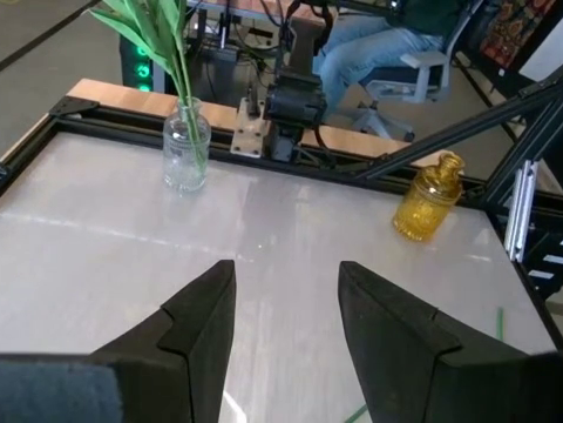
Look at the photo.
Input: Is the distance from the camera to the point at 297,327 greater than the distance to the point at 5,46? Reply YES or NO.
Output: NO.
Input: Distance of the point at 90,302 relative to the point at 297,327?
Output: I'd say 22.8cm.
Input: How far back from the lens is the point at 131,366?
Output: Close to 3.6cm.
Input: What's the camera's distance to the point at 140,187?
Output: 54.1cm or so.
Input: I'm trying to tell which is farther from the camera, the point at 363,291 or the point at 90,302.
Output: Farther: the point at 90,302
